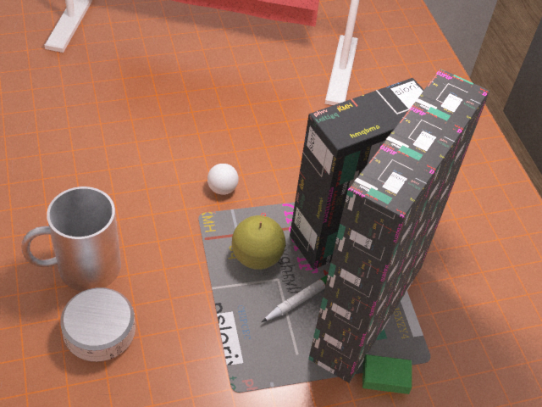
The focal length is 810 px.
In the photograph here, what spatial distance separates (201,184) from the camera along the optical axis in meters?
1.135

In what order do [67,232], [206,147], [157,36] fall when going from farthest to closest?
[157,36] > [206,147] > [67,232]

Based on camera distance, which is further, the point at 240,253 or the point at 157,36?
the point at 157,36

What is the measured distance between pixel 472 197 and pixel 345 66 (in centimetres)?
29.8

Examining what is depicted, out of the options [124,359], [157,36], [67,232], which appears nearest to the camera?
[124,359]

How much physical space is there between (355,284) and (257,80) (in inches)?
21.51

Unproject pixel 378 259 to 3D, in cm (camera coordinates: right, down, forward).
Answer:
(10.2, 5.3, 77.1)

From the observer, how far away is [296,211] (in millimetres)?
1037

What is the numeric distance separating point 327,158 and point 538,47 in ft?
5.416

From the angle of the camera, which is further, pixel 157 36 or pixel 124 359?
pixel 157 36

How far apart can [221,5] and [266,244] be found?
449 mm

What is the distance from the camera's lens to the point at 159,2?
1.382 metres

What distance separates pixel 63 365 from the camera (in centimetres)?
94.6

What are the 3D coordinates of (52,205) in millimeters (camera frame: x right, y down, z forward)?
(-257, 2, 954)

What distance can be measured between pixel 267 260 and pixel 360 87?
40.0 cm

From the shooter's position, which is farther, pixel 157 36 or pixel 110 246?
pixel 157 36

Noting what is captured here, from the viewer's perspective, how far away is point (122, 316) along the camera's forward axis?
3.126 ft

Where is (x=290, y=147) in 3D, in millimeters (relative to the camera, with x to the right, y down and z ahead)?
(29, -83, 1193)

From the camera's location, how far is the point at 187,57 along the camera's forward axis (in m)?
1.299

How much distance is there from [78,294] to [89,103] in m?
0.362

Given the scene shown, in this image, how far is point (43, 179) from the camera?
1119 millimetres

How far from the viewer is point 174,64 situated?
128.7 centimetres

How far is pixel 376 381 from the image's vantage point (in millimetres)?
941
